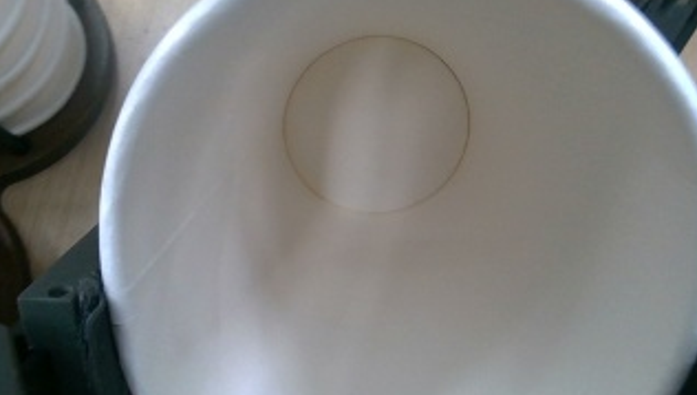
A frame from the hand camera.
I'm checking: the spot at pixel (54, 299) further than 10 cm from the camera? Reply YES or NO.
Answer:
NO
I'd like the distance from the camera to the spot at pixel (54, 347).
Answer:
5.6 cm
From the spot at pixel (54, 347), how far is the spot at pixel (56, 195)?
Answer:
15.2 cm
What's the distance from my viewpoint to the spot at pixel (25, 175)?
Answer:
17.9 cm
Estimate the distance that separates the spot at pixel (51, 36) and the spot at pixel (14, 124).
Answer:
3.5 cm
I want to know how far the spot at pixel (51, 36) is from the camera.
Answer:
16.2 cm
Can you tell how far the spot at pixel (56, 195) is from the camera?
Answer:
18.3 cm
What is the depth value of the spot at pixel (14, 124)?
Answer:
16.5 cm
